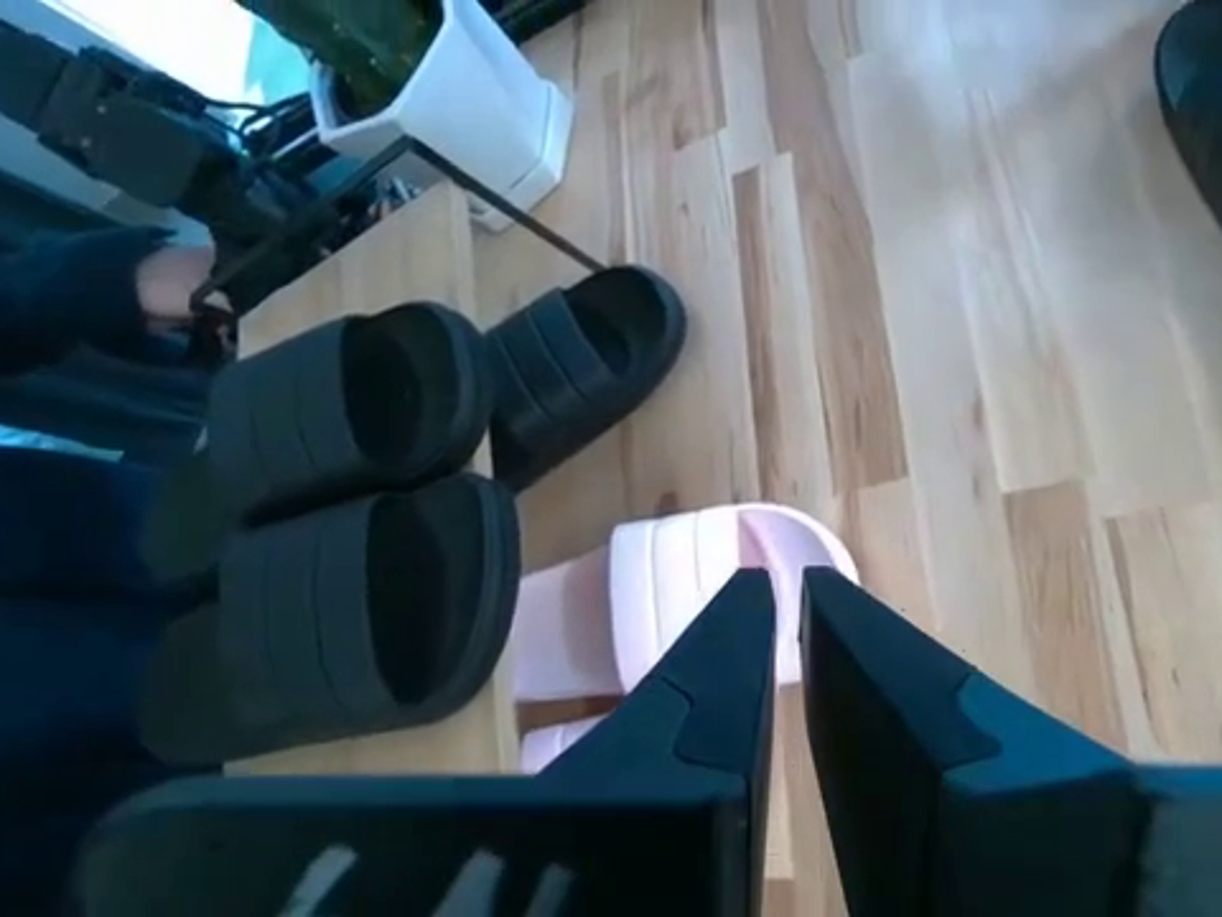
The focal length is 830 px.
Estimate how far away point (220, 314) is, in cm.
57.5
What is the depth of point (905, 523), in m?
0.435
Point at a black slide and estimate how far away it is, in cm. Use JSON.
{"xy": [344, 648], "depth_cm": 32.7}
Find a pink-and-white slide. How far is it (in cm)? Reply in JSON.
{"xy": [683, 556], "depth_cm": 43.4}
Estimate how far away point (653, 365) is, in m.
0.518
